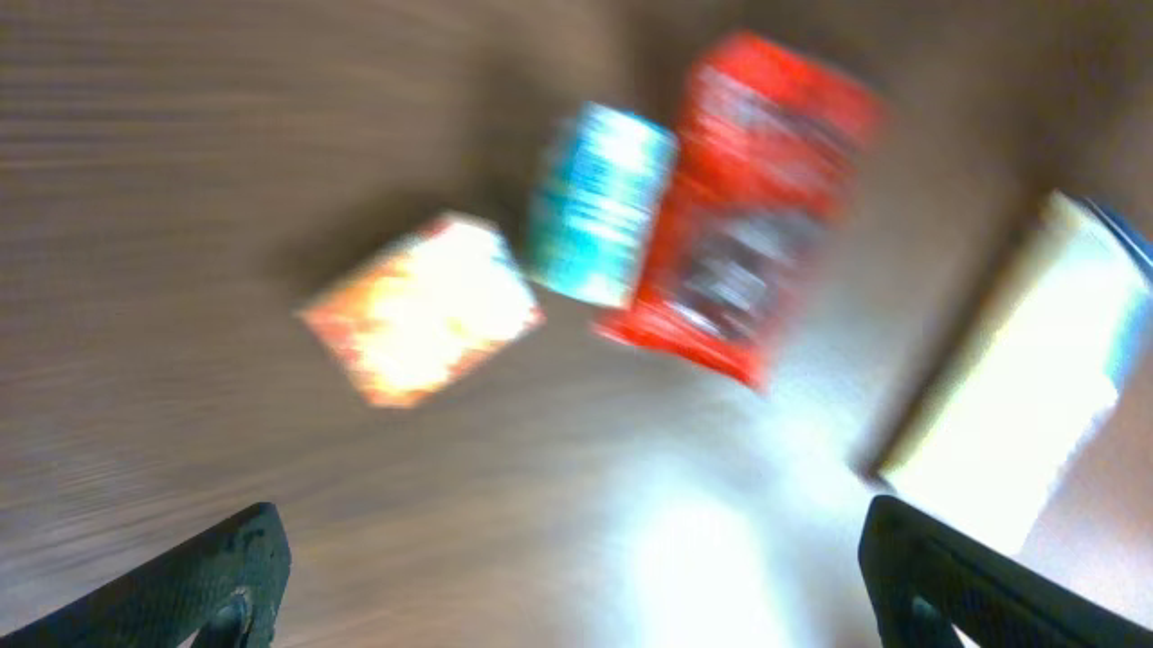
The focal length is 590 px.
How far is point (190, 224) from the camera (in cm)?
23.4
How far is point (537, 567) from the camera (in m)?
0.32
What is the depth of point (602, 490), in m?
0.32
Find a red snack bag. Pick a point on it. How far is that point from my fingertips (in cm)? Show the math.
Where the fingertips would meet: at (572, 532), depth: about 9.5 cm
Red snack bag: at (779, 117), depth: about 27.6 cm
Forward = object depth - fingertip depth = 27.6 - 9.5 = 18.1 cm
Right of the fingertips: about 9.6 cm
Down from the fingertips: about -13.2 cm
Total distance = sqrt(forward^2 + right^2 + down^2) = sqrt(18.1^2 + 9.6^2 + (-13.2)^2) = 24.4 cm
